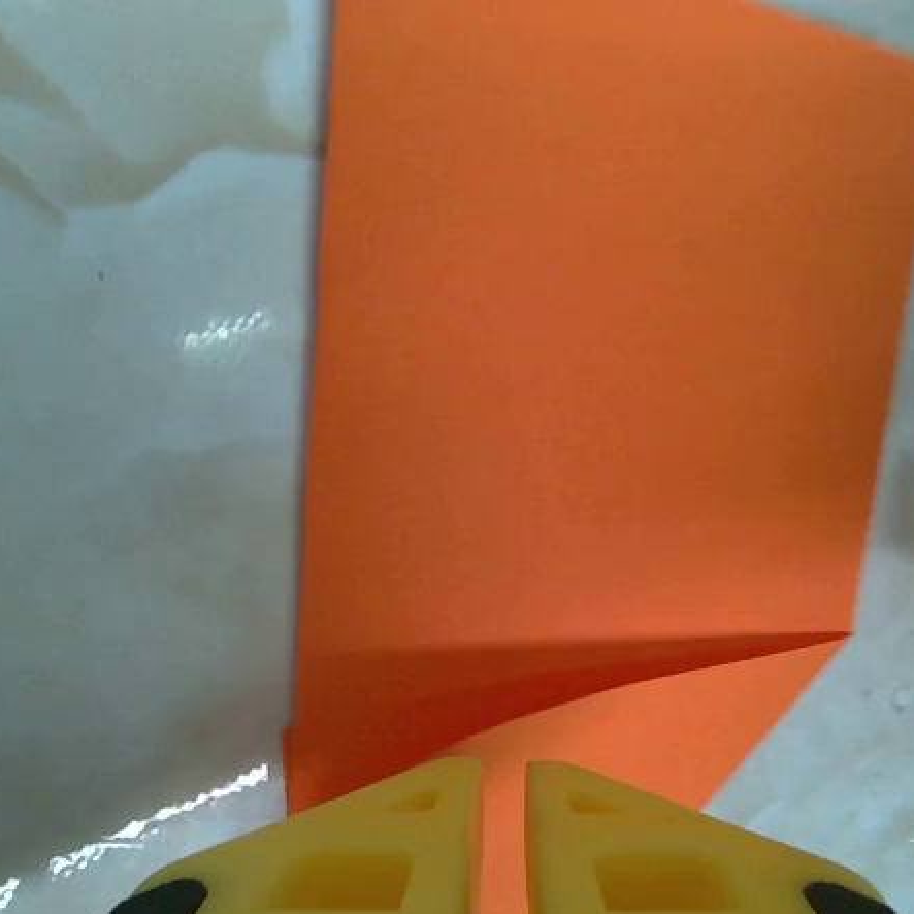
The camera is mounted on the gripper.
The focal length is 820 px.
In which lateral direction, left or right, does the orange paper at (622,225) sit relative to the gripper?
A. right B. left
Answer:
A
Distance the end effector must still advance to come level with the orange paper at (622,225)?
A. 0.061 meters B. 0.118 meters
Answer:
A
